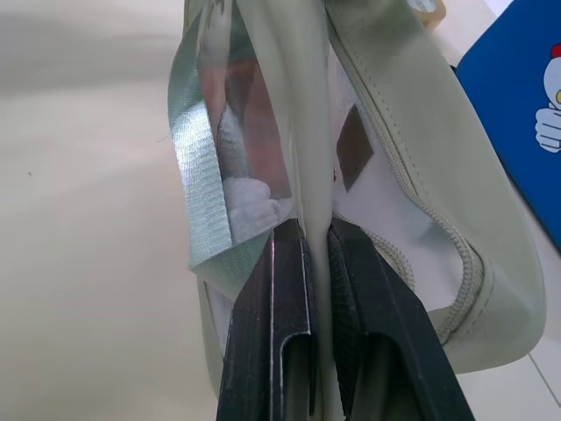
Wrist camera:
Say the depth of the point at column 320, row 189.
8.5 cm
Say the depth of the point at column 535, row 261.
9.2 cm
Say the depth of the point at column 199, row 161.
15.2 cm
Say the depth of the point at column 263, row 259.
7.3 cm
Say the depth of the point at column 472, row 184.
10.3 cm
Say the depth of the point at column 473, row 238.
9.5 cm
